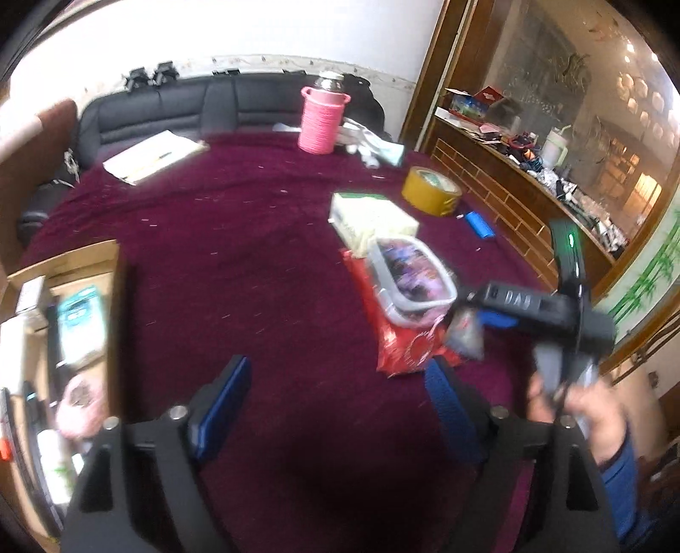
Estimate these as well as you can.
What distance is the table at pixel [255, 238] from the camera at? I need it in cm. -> 29.8 centimeters.
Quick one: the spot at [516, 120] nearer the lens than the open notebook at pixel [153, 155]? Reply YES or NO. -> NO.
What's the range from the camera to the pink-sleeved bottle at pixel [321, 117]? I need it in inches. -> 17.6 inches.
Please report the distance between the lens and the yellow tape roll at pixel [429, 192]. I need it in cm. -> 42.0 centimeters.
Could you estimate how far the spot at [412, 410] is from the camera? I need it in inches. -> 8.0 inches.
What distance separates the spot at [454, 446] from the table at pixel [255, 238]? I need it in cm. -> 28.9 centimeters.
